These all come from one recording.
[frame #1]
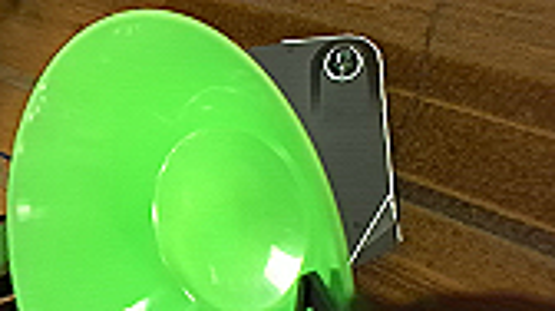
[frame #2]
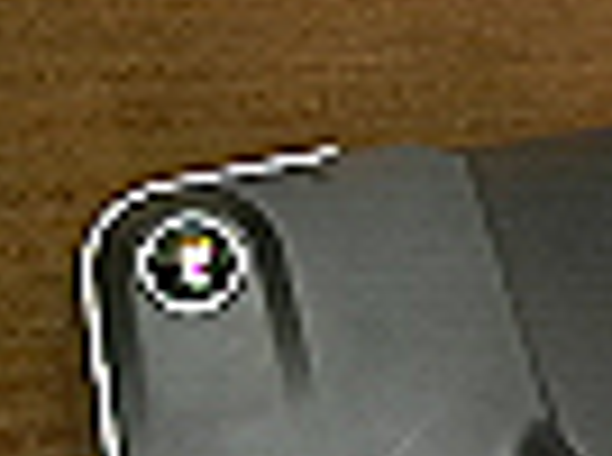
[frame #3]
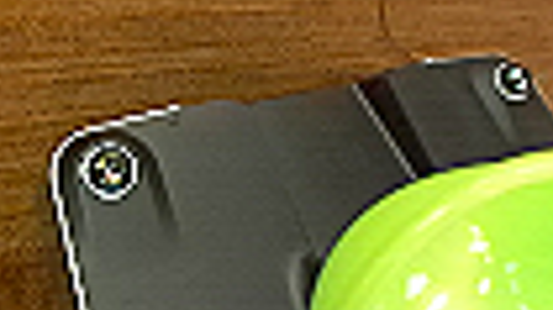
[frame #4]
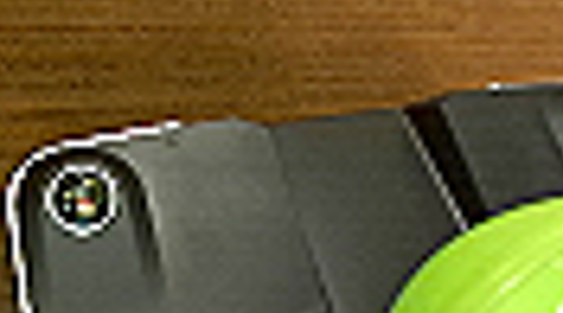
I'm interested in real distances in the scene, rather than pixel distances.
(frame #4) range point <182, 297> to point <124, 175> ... 11.3 centimeters
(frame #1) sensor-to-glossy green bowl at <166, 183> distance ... 18.1 centimeters
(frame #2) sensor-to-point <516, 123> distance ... 63.6 centimeters
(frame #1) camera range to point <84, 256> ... 17.0 centimeters
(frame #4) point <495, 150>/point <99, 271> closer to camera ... point <99, 271>
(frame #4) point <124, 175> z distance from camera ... 48.0 centimeters
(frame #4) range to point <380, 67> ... 90.6 centimeters
